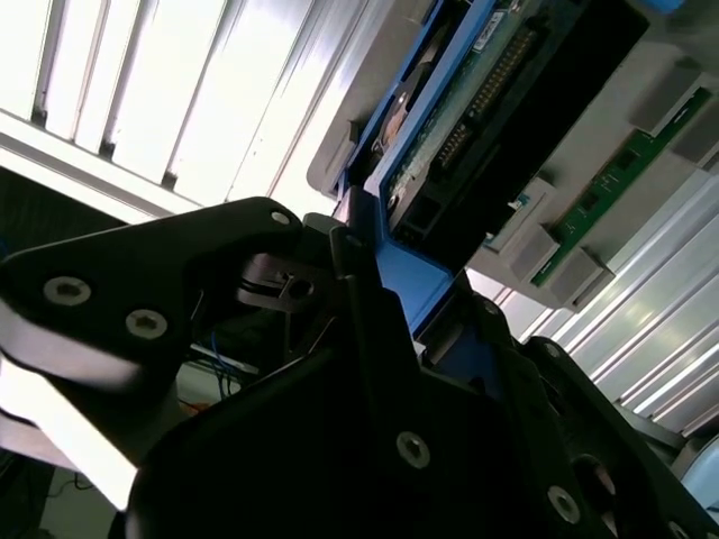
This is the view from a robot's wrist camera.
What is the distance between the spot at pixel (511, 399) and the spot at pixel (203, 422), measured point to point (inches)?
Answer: The distance is about 2.2 in.
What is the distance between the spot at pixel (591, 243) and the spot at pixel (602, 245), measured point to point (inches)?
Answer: The distance is about 0.3 in.
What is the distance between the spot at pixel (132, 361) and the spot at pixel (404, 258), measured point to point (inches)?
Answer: The distance is about 2.9 in.
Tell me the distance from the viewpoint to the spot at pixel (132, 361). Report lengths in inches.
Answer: Roughly 2.4 in from the viewpoint.
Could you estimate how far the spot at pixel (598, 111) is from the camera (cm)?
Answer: I'd estimate 24.8 cm.
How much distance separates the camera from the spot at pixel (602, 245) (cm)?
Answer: About 29.3 cm.
